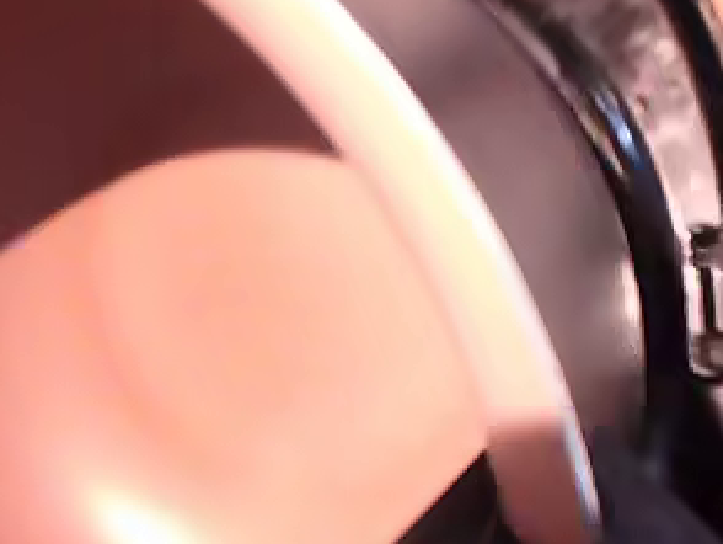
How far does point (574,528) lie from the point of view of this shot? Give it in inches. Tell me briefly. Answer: Somewhere near 4.0 in.
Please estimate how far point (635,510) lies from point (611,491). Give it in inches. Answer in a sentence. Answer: The distance is about 0.2 in.
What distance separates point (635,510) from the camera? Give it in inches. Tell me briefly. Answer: 4.2 in, roughly.
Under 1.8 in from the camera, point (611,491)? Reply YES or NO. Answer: NO
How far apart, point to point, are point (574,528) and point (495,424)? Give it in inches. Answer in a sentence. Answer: I get 0.5 in.
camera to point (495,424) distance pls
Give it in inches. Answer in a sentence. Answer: Its depth is about 4.0 in.
